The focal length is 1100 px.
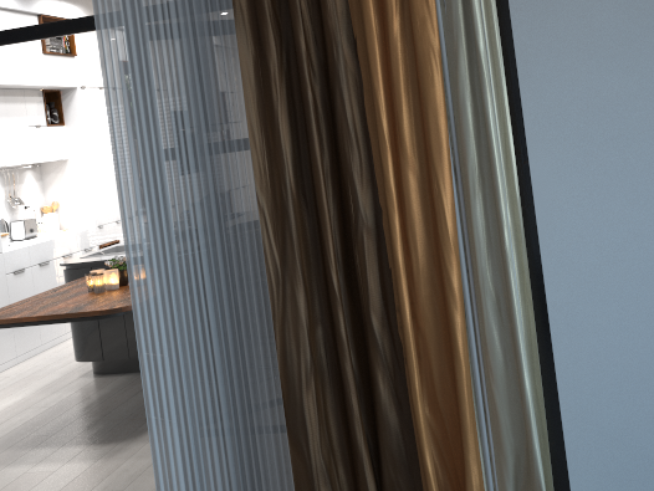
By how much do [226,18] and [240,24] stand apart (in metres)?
0.15

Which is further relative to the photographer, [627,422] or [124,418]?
[124,418]

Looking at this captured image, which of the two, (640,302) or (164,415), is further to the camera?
(164,415)

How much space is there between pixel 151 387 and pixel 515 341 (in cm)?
125

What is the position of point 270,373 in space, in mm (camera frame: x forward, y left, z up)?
(3741, 192, -427)

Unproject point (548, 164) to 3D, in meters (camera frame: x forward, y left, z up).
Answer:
(3.51, -0.70, 0.26)

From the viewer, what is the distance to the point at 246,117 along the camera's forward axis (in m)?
3.48

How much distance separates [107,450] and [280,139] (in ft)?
10.8

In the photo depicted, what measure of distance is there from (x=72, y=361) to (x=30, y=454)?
9.27ft

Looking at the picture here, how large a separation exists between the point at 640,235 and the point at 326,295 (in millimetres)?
993

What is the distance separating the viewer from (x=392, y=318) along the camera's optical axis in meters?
3.57

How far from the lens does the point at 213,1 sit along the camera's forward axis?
3622 mm

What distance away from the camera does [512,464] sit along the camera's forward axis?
140 inches

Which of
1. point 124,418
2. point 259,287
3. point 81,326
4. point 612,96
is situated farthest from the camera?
point 81,326

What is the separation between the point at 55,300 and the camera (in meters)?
6.81

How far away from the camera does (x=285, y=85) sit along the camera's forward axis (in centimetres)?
351

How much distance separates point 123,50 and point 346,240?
101 cm

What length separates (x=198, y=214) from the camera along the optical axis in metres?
3.70

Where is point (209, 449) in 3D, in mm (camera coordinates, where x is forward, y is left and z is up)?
(3804, 402, -691)

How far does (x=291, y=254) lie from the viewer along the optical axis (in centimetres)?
352

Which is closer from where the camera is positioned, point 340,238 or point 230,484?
point 340,238

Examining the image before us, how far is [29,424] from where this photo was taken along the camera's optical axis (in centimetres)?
706

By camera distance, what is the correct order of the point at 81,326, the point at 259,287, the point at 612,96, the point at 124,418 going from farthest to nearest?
the point at 81,326 > the point at 124,418 > the point at 259,287 > the point at 612,96
